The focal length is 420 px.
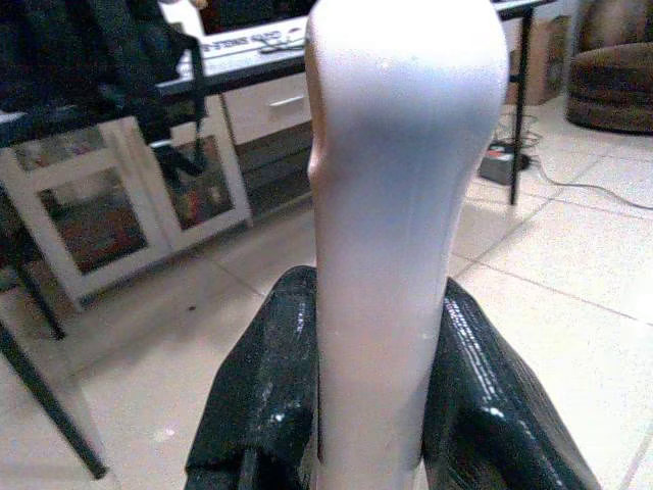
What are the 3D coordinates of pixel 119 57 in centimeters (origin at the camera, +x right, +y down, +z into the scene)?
(-26.4, -23.7, 51.3)

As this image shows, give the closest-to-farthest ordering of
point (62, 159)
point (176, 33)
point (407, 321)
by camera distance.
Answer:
point (407, 321) < point (176, 33) < point (62, 159)

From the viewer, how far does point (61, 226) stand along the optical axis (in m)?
1.136

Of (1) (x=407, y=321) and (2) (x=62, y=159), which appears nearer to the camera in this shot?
(1) (x=407, y=321)

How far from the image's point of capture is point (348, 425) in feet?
0.233

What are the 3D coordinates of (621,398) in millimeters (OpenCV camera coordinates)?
(547, 285, 764)

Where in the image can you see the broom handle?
(402,203)

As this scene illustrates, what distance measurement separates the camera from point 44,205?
1.095 meters

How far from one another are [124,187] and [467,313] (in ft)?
4.283

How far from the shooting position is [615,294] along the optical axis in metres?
0.961

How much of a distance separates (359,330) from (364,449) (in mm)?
25

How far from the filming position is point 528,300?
3.252 ft

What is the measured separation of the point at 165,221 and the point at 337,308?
1.348 meters

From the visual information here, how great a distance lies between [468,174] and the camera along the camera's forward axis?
2.37 inches

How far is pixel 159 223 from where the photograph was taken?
1.295 metres

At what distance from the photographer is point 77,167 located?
1106 mm

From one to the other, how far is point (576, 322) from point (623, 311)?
0.110m

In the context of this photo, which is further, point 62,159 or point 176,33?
point 62,159
